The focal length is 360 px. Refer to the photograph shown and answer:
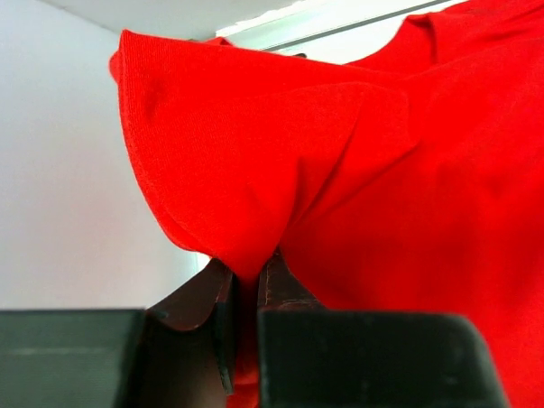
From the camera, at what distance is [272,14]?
0.279 meters

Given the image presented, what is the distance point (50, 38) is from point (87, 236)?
140mm

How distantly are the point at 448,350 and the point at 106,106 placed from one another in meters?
0.301

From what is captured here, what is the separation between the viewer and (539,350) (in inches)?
6.76

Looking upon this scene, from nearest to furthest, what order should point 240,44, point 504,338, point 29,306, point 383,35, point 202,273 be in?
1. point 202,273
2. point 504,338
3. point 29,306
4. point 383,35
5. point 240,44

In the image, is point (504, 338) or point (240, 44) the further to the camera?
point (240, 44)

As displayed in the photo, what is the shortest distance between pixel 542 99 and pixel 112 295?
0.301 meters

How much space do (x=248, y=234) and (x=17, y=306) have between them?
18.1cm

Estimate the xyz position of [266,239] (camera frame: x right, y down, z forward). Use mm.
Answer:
(-2, 12, 121)

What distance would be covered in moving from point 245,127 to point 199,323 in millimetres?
86

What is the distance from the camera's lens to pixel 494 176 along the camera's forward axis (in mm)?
187

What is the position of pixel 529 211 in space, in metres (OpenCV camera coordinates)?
(0.130, 0.004, 0.180)

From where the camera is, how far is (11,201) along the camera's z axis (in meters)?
0.210

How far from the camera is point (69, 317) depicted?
3.4cm

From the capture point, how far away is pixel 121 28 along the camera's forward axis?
28.8 centimetres

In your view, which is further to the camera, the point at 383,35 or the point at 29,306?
the point at 383,35

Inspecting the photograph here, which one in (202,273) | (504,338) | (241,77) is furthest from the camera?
(504,338)

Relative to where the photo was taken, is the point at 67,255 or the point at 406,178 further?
the point at 67,255

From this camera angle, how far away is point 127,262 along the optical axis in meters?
0.284

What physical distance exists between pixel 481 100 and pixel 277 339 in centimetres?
20.7

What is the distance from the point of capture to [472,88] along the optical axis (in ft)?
0.640

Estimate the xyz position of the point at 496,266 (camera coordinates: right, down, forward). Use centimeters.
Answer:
(11.6, 3.2, 18.3)

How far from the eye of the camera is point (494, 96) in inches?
7.50
